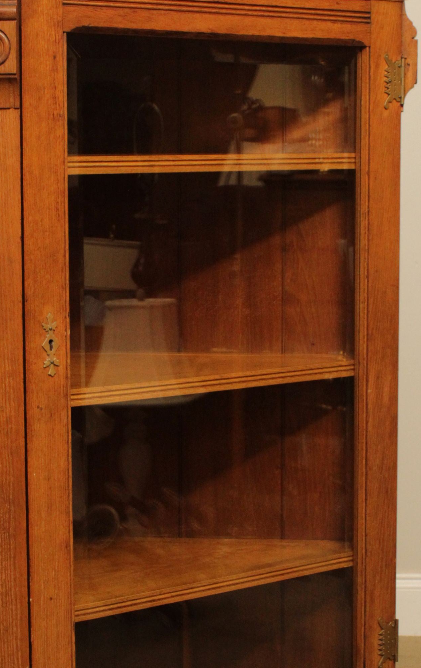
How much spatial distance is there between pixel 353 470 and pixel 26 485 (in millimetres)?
475

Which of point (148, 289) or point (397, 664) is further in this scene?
point (397, 664)

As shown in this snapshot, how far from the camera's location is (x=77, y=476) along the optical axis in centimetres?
133

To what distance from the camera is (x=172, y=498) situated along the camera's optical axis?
1.47 m

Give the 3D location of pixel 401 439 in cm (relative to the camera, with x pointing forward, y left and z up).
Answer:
(236, -42, -23)

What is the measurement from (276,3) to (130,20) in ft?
0.66

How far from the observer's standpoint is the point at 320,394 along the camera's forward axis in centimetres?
151

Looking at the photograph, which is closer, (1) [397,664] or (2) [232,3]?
(2) [232,3]

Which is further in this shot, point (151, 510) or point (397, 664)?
point (397, 664)

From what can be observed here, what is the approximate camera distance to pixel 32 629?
1.29 meters

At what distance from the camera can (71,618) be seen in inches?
51.9

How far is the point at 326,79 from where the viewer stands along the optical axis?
1458 millimetres

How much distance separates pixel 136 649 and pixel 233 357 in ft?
1.37

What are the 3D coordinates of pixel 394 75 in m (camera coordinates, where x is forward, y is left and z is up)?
(1.47, -0.25, 0.35)

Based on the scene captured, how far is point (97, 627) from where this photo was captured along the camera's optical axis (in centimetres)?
136

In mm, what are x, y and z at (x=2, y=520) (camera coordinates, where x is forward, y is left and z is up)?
(1277, 251, -224)

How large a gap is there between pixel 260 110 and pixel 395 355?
1.26ft

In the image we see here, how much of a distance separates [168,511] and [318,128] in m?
0.56

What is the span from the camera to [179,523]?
1.49 meters

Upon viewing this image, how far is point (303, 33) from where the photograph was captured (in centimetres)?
141

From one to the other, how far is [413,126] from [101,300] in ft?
3.82
